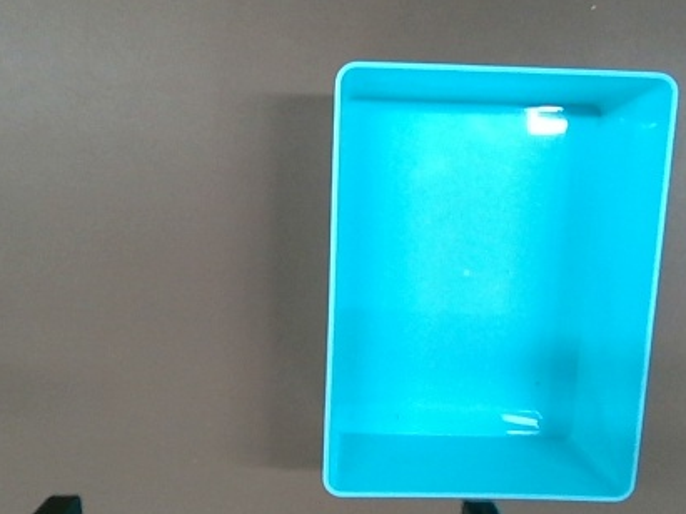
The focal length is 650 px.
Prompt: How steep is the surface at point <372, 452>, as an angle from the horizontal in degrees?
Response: 88°

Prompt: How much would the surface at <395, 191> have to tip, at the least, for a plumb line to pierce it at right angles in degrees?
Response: 0°

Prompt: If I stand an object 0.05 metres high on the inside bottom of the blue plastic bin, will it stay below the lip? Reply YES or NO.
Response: YES

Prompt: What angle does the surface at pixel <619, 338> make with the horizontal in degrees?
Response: 84°

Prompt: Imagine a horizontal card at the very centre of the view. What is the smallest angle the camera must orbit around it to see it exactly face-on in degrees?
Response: 8°

